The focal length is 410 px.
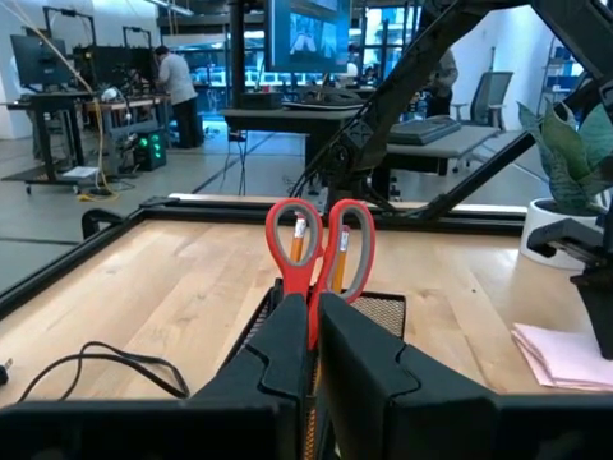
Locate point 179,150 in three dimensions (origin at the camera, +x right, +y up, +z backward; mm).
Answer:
(-1633, 1022, -5185)

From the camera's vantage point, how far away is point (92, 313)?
0.446 meters

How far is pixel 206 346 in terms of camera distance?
0.399 metres

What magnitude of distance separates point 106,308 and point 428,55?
0.514 m

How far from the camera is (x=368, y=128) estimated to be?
64.8 cm

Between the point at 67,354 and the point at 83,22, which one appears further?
the point at 83,22

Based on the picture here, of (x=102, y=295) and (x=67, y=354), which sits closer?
(x=67, y=354)

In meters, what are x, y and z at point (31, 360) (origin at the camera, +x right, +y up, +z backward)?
(-0.261, -0.124, -0.366)

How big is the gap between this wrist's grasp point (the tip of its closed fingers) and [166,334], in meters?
0.348

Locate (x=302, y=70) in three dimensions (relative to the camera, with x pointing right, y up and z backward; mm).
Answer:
(-17, 508, -1329)

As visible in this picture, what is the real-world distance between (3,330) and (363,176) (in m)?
0.557

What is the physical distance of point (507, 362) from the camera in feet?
1.290

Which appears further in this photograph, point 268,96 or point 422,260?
point 268,96

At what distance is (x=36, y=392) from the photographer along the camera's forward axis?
0.327 m

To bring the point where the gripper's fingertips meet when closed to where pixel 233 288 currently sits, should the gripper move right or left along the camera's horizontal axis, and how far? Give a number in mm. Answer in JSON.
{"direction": "left", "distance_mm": 93}

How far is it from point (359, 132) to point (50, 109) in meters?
3.866

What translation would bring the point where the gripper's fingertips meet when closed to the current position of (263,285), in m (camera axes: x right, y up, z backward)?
(-0.055, -0.050, -0.411)

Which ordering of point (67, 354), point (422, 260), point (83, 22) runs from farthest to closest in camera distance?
point (83, 22), point (422, 260), point (67, 354)

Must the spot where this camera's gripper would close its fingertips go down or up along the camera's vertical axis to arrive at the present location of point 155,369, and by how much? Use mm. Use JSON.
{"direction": "down", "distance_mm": 106}

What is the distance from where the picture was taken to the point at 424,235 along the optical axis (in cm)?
69.7

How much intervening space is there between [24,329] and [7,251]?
8.891 ft

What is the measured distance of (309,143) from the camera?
1240 millimetres

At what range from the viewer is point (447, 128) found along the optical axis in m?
1.299

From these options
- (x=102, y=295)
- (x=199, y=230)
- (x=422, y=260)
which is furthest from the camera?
(x=199, y=230)

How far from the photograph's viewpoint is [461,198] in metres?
0.693

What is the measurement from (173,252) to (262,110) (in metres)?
0.823

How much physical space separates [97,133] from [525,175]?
4.074m
